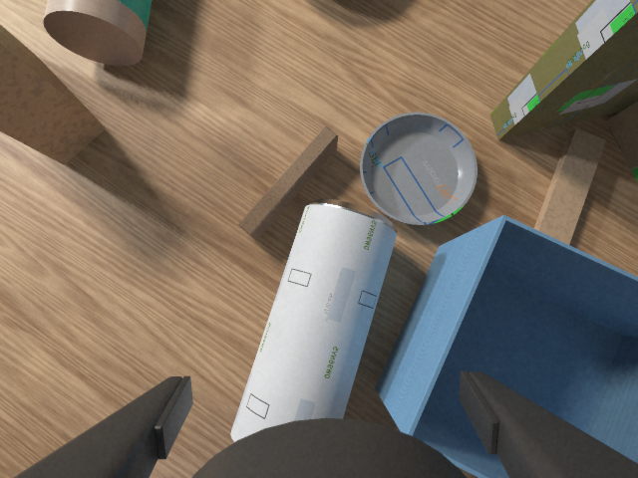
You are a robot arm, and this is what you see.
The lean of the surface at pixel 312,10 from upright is 90 degrees.
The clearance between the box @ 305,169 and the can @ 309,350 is 1.4cm.
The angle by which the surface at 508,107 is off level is 90 degrees.
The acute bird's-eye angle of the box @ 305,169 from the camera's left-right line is 50 degrees.
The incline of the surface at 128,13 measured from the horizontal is 64 degrees.
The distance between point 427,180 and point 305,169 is 7.7cm.
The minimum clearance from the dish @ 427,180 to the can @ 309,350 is 0.8cm.
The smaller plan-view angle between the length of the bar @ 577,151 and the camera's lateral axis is 66 degrees.
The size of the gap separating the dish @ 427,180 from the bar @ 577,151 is 4.6cm.
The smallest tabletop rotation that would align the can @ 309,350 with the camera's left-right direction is 72 degrees.
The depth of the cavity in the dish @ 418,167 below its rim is 1.1cm.
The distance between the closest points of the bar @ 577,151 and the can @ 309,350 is 8.7cm.
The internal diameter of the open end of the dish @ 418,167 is 6.7cm.
